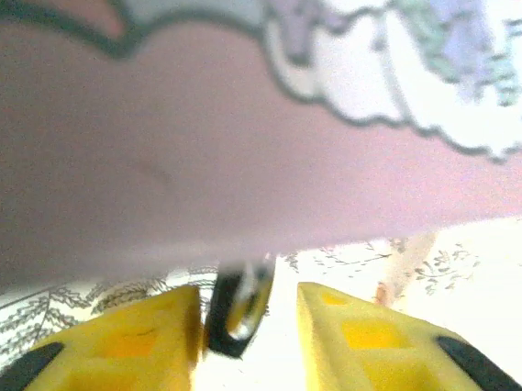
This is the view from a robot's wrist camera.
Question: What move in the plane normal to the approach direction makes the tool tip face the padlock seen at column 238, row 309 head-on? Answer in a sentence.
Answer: Go 0.003 m left and 0.001 m down.

